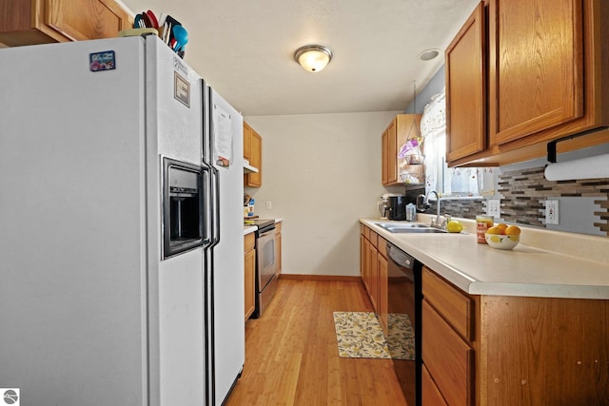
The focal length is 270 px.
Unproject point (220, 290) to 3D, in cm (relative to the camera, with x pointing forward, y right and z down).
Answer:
(146, -45, 47)

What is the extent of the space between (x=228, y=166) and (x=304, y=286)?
2.54 m

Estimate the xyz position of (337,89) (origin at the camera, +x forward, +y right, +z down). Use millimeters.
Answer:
(3156, 381, -1313)

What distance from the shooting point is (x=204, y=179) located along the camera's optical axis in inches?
49.3

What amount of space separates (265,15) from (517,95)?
1630 millimetres

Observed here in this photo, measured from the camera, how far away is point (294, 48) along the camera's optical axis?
229cm

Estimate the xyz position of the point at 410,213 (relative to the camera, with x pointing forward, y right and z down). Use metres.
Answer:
(3.18, 1.24, 0.12)

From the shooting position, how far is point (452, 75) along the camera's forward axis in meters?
1.62

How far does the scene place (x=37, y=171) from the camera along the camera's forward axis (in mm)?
1003

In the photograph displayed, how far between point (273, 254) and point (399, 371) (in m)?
2.07

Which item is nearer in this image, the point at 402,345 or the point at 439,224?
the point at 402,345

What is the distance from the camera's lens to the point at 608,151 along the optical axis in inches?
40.9

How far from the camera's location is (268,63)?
8.36 feet

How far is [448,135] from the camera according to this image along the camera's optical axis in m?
1.69

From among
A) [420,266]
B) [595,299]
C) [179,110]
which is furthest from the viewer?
[420,266]

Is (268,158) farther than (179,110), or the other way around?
(268,158)

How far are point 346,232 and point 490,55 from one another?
294cm

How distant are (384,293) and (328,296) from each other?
50.3 inches

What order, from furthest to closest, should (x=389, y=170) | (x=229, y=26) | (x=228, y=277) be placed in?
(x=389, y=170) > (x=229, y=26) > (x=228, y=277)

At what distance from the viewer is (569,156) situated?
1.19 metres

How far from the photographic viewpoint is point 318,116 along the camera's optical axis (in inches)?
157

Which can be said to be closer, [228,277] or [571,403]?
[571,403]

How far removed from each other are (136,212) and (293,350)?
1642 mm
